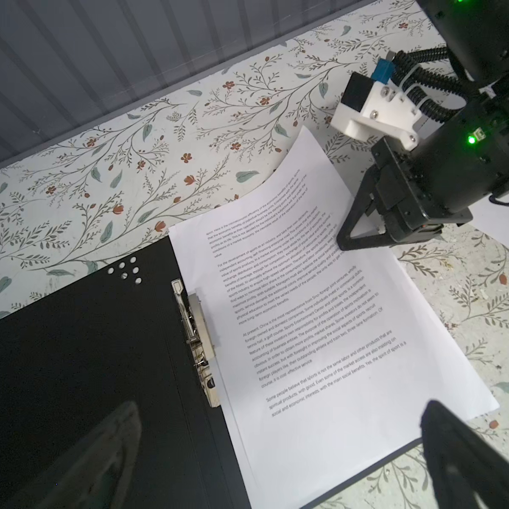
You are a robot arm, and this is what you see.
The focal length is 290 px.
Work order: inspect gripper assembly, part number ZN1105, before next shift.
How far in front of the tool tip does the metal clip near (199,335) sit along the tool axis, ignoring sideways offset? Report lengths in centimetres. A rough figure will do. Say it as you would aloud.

seventeen centimetres

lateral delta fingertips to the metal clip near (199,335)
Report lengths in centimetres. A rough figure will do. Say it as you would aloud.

eight centimetres left

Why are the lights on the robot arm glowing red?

They are actually glowing green, not red.

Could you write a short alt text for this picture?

A black robot gripper reaches over printed pages lying on a folder, on a surface with a floral pattern.

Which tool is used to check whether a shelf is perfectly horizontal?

A spirit level

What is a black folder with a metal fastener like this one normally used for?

It is normally used for holding loose sheets of paper together and keeping them organised.

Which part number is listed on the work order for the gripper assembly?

The work order lists part number ZN1105.

